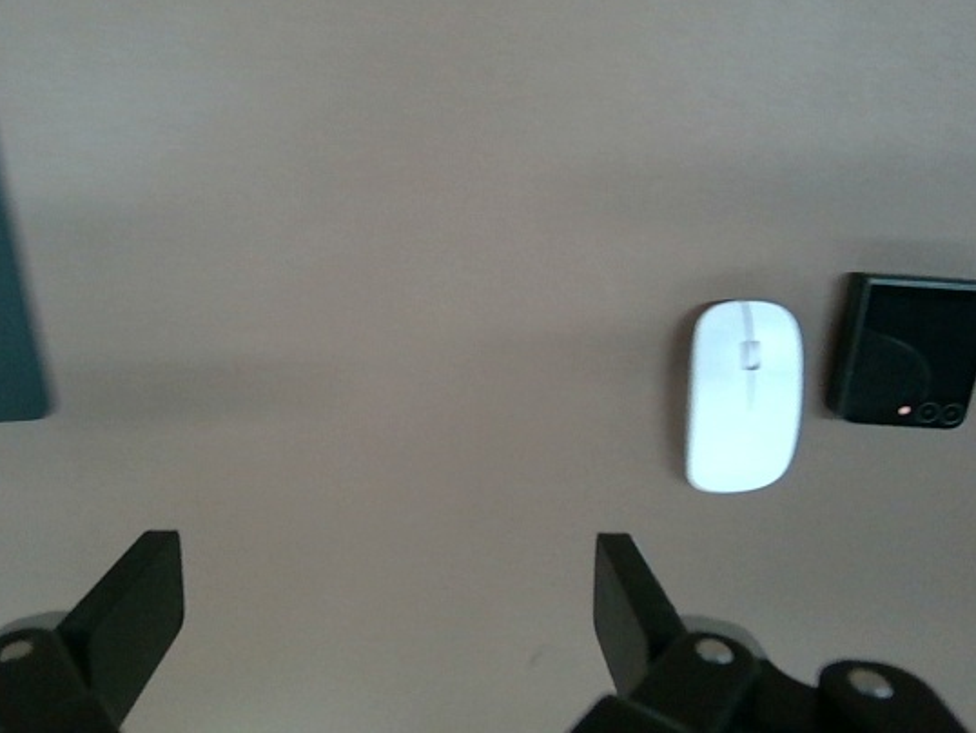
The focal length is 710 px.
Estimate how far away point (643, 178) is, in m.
0.371
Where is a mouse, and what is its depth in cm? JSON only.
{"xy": [744, 398], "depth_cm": 37.4}
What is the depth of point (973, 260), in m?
0.380
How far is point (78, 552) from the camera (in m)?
0.424
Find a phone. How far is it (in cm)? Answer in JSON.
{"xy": [917, 347], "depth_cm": 38.1}
